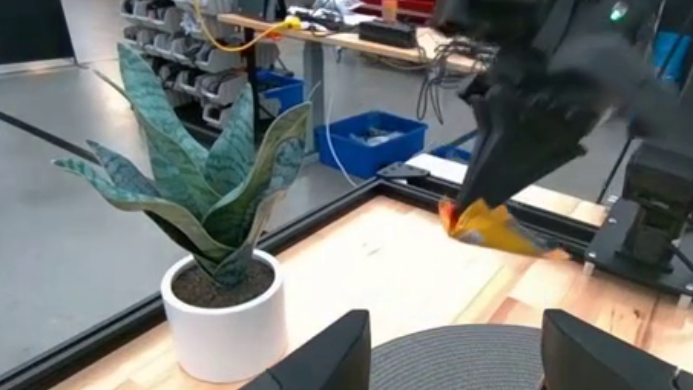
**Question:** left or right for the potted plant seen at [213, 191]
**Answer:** left

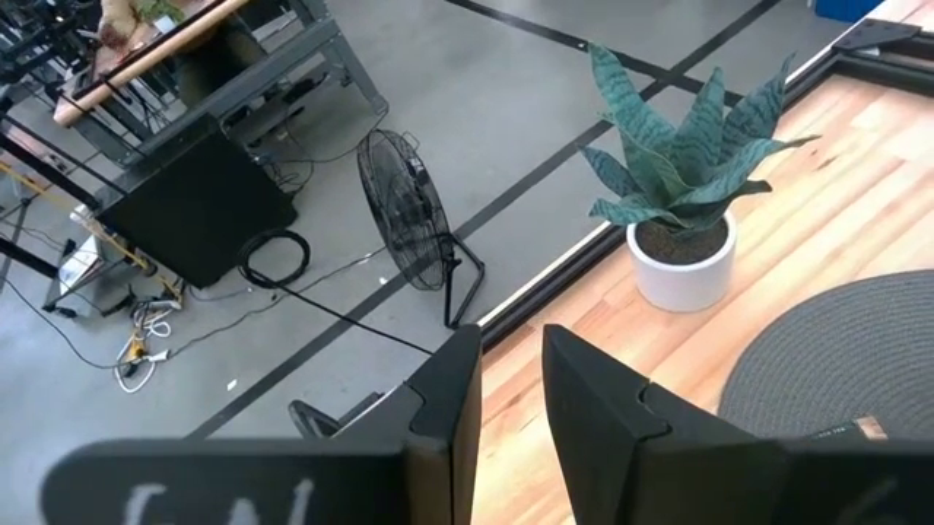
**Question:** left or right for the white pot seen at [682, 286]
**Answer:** right

